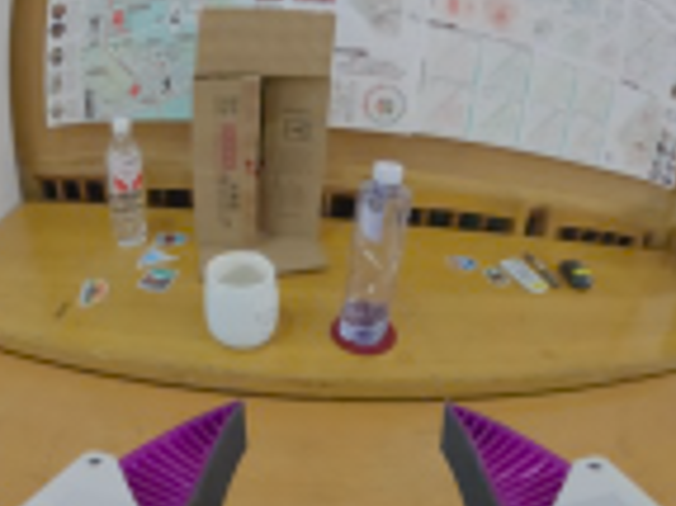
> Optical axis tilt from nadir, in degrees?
61°
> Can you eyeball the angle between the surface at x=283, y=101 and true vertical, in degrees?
0°
